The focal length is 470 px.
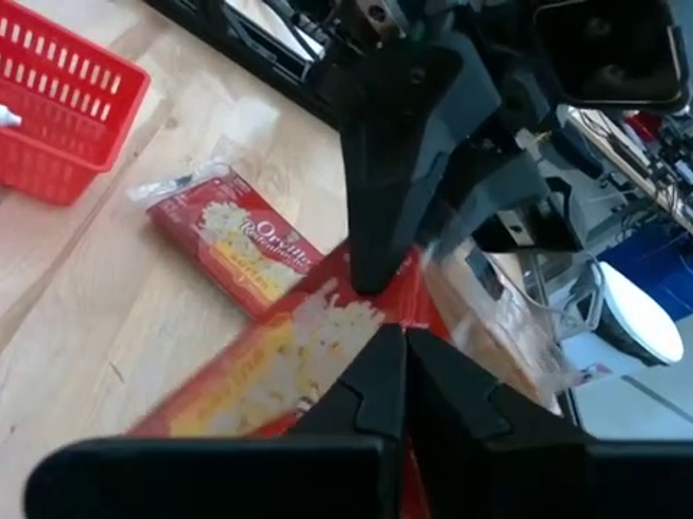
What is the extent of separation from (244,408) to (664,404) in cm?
338.4

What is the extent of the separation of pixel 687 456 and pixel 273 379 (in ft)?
0.391

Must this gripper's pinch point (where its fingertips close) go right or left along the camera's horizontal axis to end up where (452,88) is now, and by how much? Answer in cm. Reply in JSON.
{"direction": "right", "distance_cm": 2.0}

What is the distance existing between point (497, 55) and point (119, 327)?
25.5 centimetres

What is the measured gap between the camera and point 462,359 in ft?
0.274

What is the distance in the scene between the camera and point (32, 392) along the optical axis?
24.1cm

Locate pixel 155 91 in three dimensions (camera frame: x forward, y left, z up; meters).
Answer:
(0.423, 0.172, 0.151)

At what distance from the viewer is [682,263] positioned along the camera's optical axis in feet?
8.368

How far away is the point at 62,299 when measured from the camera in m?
0.276

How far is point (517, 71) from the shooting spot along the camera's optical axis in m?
0.172

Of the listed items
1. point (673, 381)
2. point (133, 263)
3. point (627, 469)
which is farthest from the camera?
point (673, 381)

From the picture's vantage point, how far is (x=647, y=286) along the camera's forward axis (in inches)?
105.22

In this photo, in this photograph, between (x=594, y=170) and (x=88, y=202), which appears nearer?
(x=88, y=202)

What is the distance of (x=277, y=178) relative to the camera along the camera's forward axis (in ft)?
1.497

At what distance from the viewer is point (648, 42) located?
5.70 inches

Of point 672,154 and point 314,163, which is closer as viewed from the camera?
point 314,163

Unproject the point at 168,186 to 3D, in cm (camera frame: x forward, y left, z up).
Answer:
(35.9, 13.6, 5.6)

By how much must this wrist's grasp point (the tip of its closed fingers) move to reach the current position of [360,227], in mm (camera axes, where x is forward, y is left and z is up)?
(44, 8, 30)

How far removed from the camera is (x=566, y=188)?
0.204m

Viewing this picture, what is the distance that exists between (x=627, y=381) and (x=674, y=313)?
554 mm

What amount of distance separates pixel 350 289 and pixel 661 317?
1949 millimetres

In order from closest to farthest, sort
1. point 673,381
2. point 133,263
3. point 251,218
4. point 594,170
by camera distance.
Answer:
point 133,263
point 251,218
point 594,170
point 673,381

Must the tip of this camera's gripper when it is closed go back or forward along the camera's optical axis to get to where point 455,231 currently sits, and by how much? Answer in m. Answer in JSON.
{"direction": "forward", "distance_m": 0.056}

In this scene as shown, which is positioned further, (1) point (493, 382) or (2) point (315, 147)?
(2) point (315, 147)

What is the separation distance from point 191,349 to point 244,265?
0.071m

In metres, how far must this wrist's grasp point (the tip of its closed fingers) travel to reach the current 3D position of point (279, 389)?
0.048

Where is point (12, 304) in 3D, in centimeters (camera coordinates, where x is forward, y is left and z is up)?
(25.9, 18.4, -2.5)
